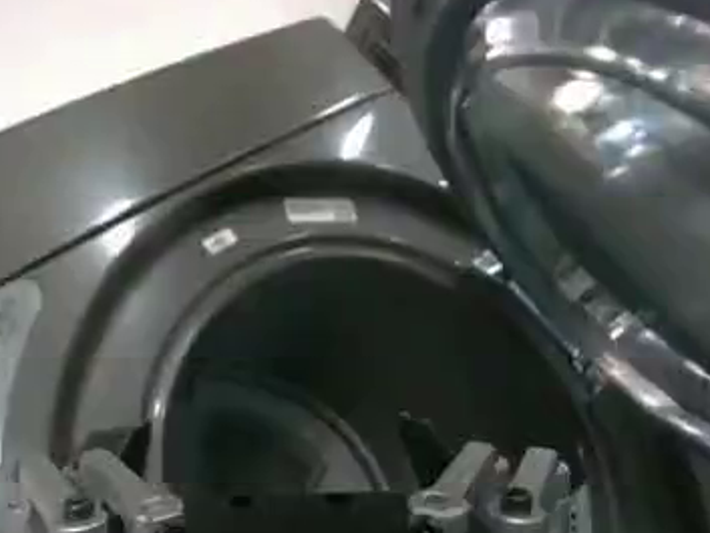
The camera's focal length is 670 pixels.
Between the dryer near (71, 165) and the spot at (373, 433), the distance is 37.3 centimeters.
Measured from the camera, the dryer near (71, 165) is 55.2 centimeters away.
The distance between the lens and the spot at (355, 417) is 64.3 centimeters.
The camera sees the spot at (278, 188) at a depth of 62.2 centimeters.
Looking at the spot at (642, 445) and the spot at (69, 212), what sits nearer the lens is the spot at (69, 212).
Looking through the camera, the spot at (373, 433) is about 64.4 centimeters away.
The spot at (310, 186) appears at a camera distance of 63.8 centimeters.
